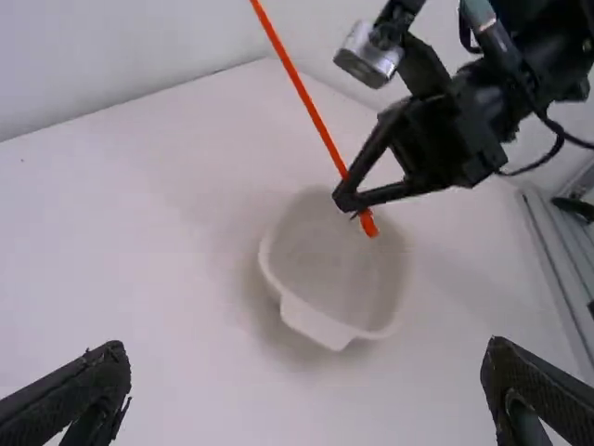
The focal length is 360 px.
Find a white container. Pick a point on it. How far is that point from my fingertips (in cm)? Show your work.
Where the fingertips would meet: pixel (306, 358), depth: about 9.5 cm
White container: pixel (337, 279), depth: about 38.5 cm
Forward = object depth - fingertip depth = 38.5 - 9.5 = 29.0 cm
Right of the fingertips: about 3.4 cm
Down from the fingertips: about 2.1 cm
Distance = sqrt(forward^2 + right^2 + down^2) = sqrt(29.0^2 + 3.4^2 + 2.1^2) = 29.3 cm
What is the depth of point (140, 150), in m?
0.424
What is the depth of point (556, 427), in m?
0.068
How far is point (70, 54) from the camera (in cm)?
39.5
